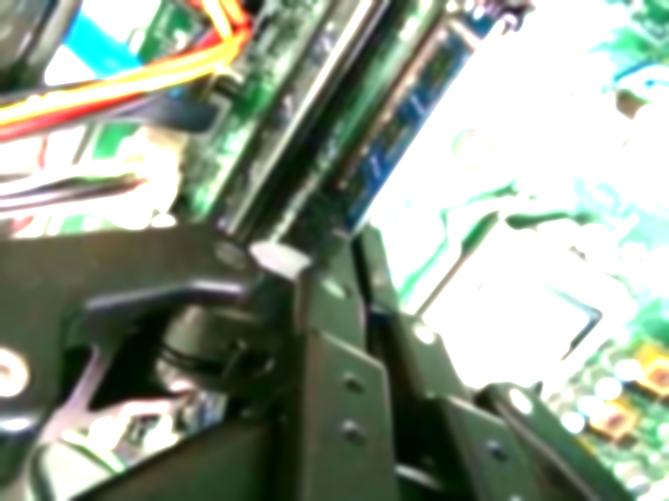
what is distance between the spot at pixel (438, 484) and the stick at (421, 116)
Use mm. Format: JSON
{"result_mm": 83}

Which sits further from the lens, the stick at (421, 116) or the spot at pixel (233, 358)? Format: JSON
{"result": "stick at (421, 116)"}

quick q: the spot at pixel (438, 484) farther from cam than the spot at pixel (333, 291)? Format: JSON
{"result": false}

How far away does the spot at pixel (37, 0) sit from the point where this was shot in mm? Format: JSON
{"result_mm": 102}

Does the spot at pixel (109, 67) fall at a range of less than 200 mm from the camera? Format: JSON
{"result": true}

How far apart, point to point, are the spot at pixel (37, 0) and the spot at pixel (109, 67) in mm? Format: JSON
{"result_mm": 21}

